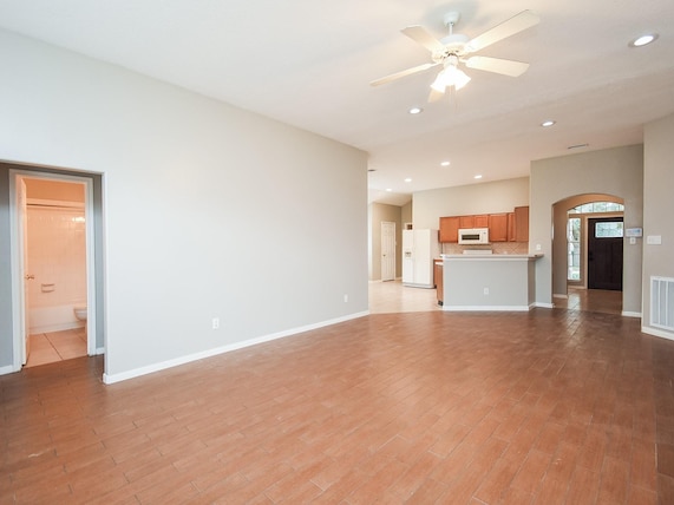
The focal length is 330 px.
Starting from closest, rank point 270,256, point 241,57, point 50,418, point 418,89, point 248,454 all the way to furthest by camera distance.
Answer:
point 248,454 < point 50,418 < point 241,57 < point 418,89 < point 270,256

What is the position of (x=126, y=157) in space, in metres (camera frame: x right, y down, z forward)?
(-2.03, -0.91, 3.08)

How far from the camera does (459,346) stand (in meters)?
4.19

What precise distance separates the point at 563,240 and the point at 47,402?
9.98 m

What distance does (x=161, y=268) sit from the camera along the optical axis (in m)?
3.33

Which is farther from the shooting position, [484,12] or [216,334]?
[216,334]

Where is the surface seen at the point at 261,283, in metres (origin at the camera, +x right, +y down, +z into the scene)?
(-1.01, 0.42, 4.29)

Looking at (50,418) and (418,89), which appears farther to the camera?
(418,89)

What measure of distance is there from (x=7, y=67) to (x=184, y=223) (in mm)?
1798

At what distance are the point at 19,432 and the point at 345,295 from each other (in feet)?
13.7

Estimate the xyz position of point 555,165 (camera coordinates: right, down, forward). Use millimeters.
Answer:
(4239, -1689, 6661)

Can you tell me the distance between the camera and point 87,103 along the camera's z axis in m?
2.84

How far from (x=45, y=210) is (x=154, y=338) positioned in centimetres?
332

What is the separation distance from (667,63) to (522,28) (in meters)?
2.32

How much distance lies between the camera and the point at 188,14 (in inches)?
93.9

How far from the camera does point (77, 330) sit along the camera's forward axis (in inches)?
187

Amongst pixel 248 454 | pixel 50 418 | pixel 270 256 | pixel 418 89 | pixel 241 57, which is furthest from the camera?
pixel 270 256

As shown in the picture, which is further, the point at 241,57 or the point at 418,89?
the point at 418,89

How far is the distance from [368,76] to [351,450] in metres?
3.27

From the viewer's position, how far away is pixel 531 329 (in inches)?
198

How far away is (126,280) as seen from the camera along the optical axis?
310 cm

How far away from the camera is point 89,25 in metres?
2.45

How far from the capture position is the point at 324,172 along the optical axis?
5.18m
